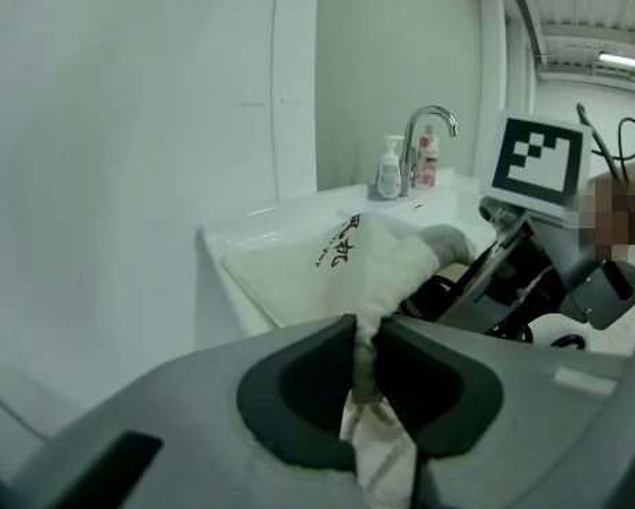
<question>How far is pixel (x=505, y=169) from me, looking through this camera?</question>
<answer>3.3 in</answer>
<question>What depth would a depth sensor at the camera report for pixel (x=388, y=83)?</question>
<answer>22.3 in</answer>
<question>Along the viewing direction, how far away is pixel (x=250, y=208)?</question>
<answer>16.0 in</answer>
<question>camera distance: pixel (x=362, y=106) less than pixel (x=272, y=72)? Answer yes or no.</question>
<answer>no</answer>
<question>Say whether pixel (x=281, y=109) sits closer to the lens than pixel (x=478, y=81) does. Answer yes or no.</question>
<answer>yes</answer>
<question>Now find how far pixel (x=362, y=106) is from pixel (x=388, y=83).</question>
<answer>6.8 in</answer>
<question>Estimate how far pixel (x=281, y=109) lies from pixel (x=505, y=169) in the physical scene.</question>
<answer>15.3 in</answer>
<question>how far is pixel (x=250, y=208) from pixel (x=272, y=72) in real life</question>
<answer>10.4 in</answer>
